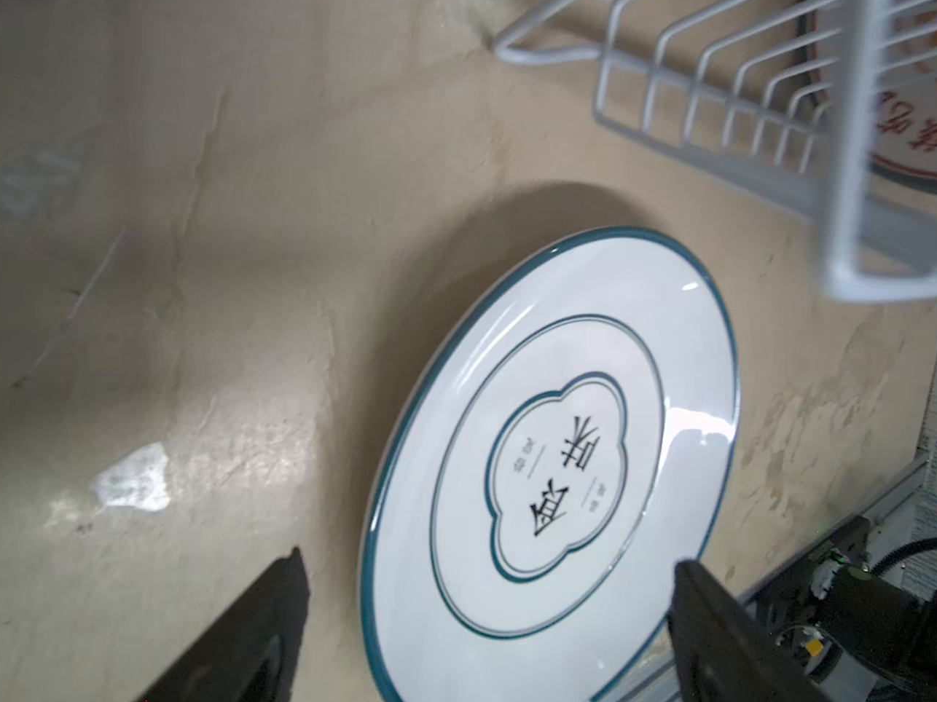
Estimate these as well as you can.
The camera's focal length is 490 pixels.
How big is the gap between the gripper tips and the round white plate located at (556, 467)?

114mm

